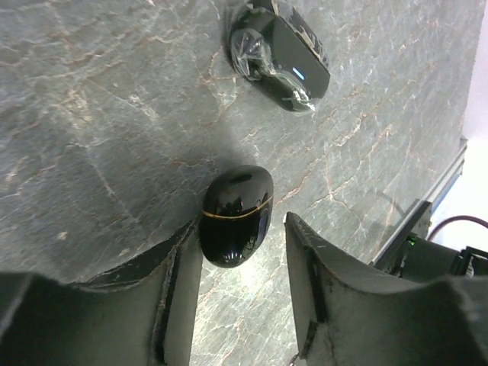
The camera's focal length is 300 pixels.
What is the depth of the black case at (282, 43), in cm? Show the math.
True size ≈ 3.7 cm
Opposite edges: (253, 81), (302, 17)
Size in the image = √((302 − 253)² + (81 − 17)²) = 81 px
Distance from the camera = focal length × true size ÷ size in the image = 300 × 3.7 ÷ 81 = 13.7 cm
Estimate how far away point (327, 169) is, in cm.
23.0
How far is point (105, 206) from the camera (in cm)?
11.8
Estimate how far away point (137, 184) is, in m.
0.125
